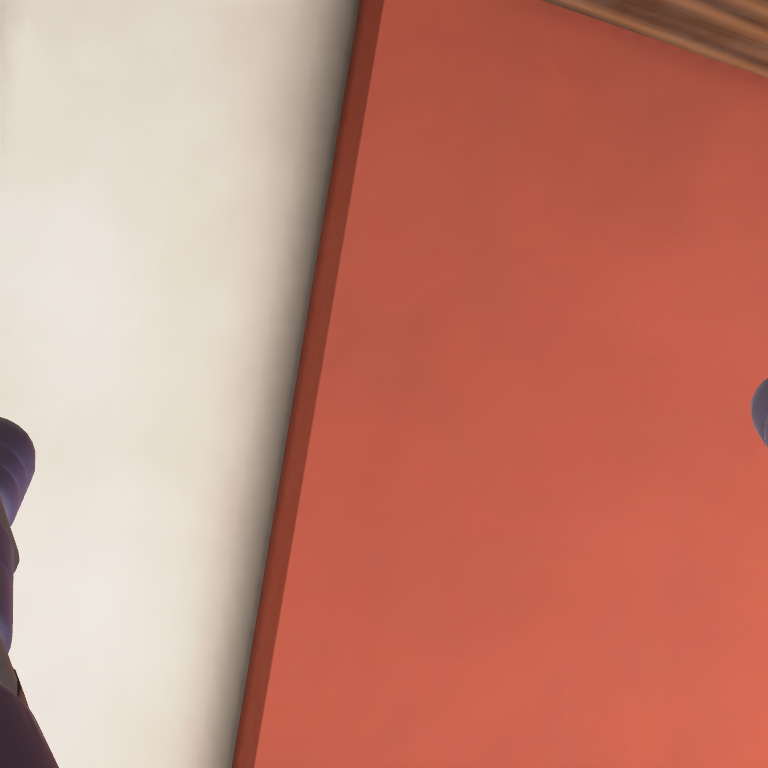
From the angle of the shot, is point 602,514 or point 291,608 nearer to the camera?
point 291,608

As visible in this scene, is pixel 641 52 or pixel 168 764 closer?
pixel 641 52

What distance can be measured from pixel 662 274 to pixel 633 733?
56.6 centimetres

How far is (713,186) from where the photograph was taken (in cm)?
85.2

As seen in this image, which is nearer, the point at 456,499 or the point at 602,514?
the point at 456,499

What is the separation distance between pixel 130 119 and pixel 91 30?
0.093 metres

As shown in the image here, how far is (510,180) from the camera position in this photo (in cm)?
78.0

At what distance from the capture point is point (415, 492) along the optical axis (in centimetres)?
79.2

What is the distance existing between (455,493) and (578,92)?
45.3 cm

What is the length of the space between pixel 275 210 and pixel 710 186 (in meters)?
0.503

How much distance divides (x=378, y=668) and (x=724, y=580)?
0.457 meters

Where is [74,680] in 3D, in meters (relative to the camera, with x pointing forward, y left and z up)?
(0.831, 0.350, -0.335)

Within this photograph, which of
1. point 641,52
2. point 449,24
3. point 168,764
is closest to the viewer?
point 449,24

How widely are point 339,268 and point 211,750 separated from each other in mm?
601

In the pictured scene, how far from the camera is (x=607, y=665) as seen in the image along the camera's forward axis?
89.2 centimetres

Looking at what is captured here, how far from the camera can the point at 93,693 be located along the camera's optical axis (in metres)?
0.839

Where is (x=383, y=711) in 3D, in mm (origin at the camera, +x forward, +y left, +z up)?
(813, 1, -362)

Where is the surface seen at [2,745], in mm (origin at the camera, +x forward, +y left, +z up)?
(68, 35, -34)

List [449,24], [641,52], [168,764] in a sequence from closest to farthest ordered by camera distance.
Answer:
[449,24], [641,52], [168,764]

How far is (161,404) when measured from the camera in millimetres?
822

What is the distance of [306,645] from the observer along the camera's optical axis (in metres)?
0.778

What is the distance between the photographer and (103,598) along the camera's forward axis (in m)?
0.829

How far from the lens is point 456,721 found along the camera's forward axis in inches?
33.11
